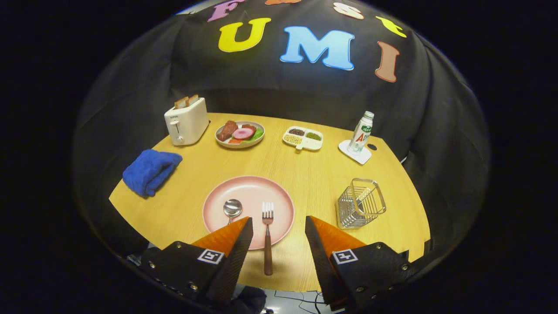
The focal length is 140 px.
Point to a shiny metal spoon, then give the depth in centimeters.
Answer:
(232,208), 28.0 centimeters

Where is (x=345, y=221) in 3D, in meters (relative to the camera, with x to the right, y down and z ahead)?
(0.131, 0.139, 0.254)

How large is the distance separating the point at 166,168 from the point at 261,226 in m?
0.33

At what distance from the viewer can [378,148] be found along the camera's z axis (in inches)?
23.71

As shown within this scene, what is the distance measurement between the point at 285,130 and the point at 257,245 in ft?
1.88

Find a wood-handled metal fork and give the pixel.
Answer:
(267, 235)

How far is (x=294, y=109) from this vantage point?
738 mm

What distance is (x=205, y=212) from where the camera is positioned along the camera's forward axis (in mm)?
253

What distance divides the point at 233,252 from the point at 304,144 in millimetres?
503

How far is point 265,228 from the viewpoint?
0.849 ft

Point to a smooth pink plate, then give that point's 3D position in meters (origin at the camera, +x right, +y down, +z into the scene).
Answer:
(248, 192), at (-0.082, 0.081, 0.331)

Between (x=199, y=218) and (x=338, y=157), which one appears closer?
(x=199, y=218)

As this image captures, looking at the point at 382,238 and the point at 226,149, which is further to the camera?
the point at 226,149

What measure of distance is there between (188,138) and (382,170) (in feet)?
2.47

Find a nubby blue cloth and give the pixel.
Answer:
(150,171)

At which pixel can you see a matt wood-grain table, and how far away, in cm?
(305, 174), 41.0 cm

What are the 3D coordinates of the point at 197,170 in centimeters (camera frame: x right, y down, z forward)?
(-25.8, 2.7, 37.8)

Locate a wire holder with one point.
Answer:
[361,203]

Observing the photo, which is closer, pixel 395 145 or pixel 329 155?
pixel 329 155

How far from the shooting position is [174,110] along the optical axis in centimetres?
38.4

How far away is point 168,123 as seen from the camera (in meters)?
0.38

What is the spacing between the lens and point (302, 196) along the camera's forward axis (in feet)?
1.11

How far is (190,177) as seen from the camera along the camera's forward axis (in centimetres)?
35.2
